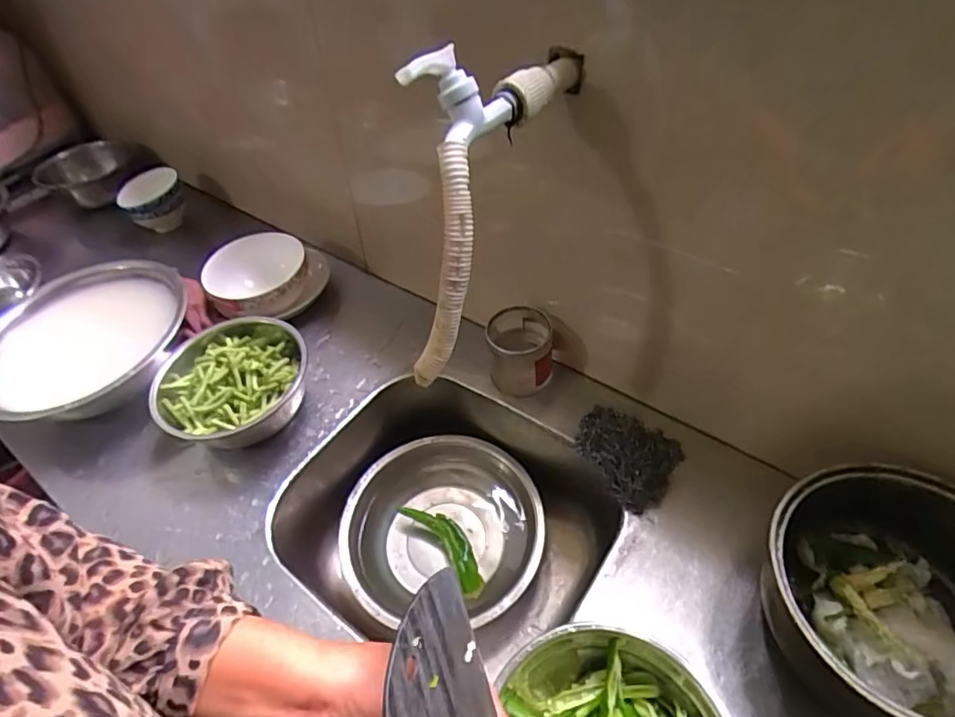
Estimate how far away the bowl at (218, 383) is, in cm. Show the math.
Opposite edges: (150, 386), (304, 386)
Actual size ~ 20.3 cm
Apparent size = 304 - 150 = 154 px
Focal length ~ 550 px
Distance from the camera = focal length * actual size / apparent size = 550 * 20.3 / 154 = 72.5 cm
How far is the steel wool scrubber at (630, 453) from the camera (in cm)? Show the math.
Opposite edges: (576, 433), (669, 484)
Actual size ~ 12.2 cm
Apparent size = sqrt((669 - 576)**2 + (484 - 433)**2) = 106 px
Distance from the camera = focal length * actual size / apparent size = 550 * 12.2 / 106 = 63.3 cm
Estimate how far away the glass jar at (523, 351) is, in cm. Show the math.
Opposite edges: (518, 306), (518, 397)
Actual size ~ 12.0 cm
Apparent size = 397 - 306 = 91 px
Distance from the camera = focal length * actual size / apparent size = 550 * 12.0 / 91 = 72.5 cm
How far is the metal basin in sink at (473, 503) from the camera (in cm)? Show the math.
Opposite edges: (337, 532), (546, 532)
Actual size ~ 28.2 cm
Apparent size = 546 - 337 = 209 px
Distance from the camera = focal length * actual size / apparent size = 550 * 28.2 / 209 = 74.2 cm
